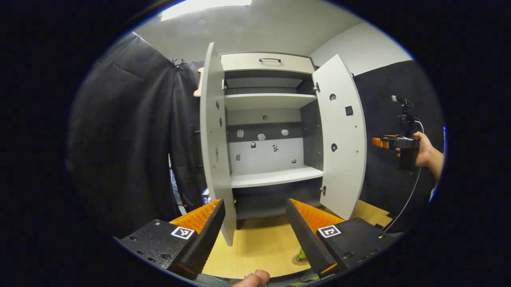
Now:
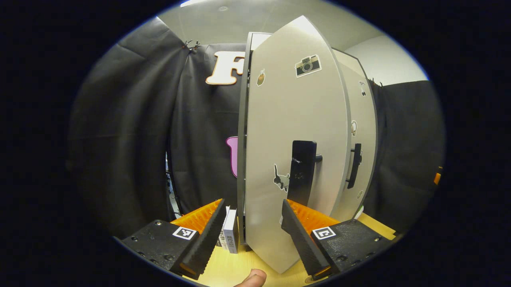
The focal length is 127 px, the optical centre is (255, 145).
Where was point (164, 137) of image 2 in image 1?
[166, 140]
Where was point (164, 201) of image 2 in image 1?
[169, 191]
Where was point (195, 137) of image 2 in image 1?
[190, 138]
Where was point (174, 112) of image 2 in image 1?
[172, 120]
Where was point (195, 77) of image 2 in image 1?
[184, 91]
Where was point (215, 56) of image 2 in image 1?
[199, 72]
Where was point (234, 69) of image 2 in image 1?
hidden
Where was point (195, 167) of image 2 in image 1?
[192, 162]
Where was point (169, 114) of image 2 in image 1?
[168, 122]
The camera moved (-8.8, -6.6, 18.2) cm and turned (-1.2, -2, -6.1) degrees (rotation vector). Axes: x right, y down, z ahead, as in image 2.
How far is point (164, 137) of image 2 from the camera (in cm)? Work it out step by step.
Same point in image 1: (166, 140)
Lens distortion: too large to triangulate
Depth by eye ≈ 52.2 cm
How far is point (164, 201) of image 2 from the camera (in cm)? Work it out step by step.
Same point in image 1: (169, 191)
Lens distortion: too large to triangulate
Depth by eye ≈ 48.4 cm
